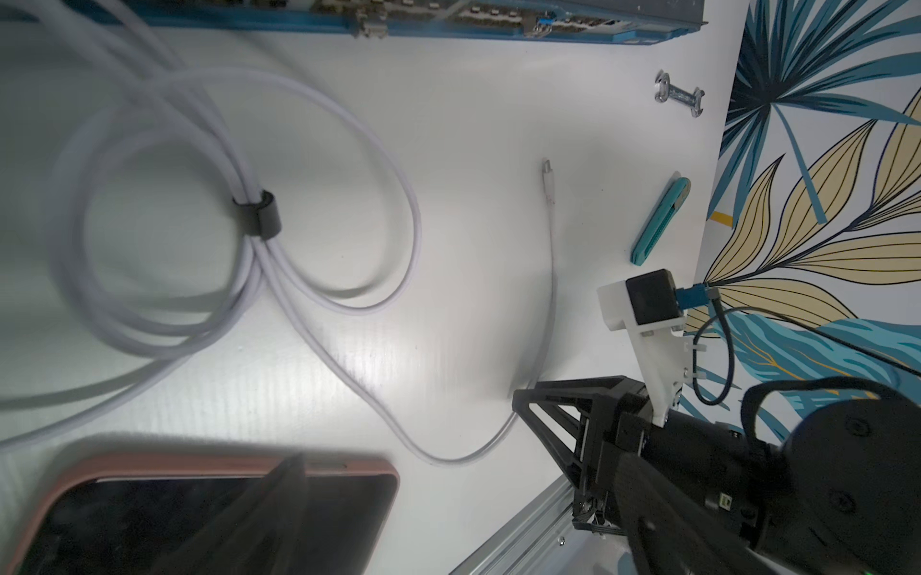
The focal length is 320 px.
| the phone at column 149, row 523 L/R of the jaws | left |
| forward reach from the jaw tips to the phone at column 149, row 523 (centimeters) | 1.2 |
